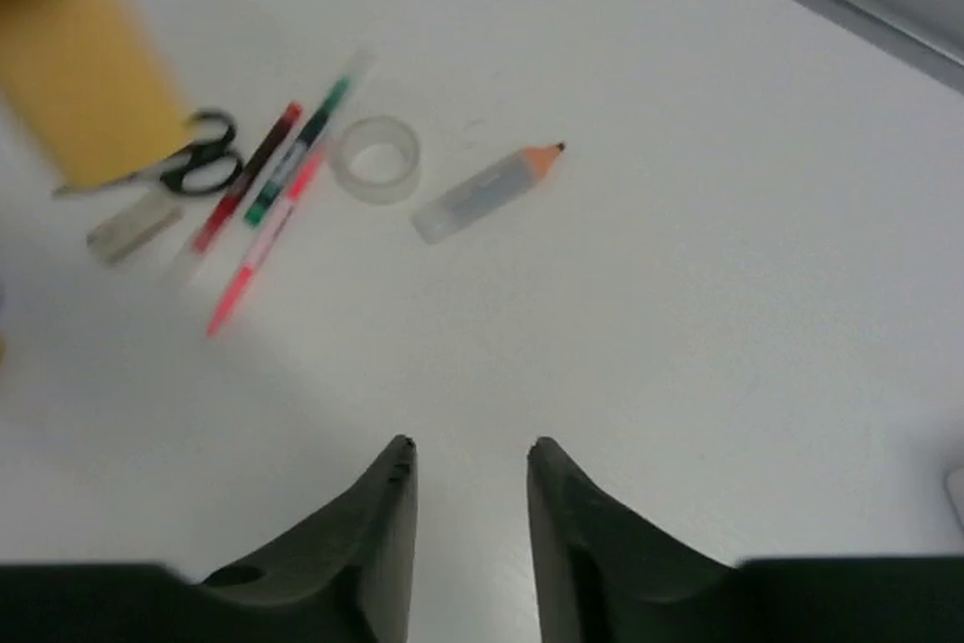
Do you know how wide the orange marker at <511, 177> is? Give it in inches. About 1.0 in, judging by the image.
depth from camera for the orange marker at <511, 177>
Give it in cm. Looks like 40.1 cm.
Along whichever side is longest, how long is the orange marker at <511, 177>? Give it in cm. close to 10.7 cm
